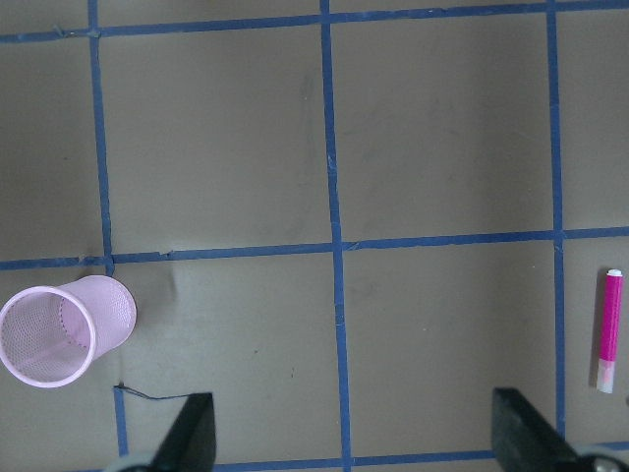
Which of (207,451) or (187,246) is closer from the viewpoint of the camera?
(207,451)

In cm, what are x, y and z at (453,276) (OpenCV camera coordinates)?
(14.8, 4.4, 49.5)

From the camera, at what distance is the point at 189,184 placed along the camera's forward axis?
0.49m

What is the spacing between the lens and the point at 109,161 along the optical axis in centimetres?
48.8

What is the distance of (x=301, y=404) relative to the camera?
0.50 meters

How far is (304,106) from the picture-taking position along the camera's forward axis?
48.4 cm

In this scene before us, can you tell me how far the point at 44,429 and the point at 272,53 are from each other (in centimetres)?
48.2

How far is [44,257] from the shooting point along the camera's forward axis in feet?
1.62

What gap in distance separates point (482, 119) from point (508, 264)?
0.16 m

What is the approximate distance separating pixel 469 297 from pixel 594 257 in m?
0.14

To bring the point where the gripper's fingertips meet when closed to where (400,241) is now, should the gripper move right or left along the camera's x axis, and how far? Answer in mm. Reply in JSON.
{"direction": "right", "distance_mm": 79}

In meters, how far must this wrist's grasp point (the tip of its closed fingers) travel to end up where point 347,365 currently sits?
0.35

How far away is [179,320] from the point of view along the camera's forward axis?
49.8 cm

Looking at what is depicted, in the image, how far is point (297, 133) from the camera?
1.593 ft

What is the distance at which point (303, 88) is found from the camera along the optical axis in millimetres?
483

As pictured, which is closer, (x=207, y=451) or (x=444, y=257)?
(x=207, y=451)

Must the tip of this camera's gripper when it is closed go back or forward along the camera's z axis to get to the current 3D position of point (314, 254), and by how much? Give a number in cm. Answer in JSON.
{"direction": "forward", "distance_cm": 33.3}

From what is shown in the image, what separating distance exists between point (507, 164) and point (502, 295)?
14.1cm

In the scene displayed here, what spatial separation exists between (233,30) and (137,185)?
192 mm

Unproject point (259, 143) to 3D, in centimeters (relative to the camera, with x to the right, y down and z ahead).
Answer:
(-6.0, -9.9, 48.6)

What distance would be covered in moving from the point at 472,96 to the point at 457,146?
0.05 meters

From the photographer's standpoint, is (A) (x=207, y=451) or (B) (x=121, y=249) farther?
(B) (x=121, y=249)

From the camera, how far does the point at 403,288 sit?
49.5cm

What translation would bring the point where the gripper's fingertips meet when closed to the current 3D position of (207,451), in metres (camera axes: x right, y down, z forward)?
(-0.044, 0.007, -0.023)

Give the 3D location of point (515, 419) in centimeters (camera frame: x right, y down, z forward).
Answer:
(5.6, 5.1, 12.8)
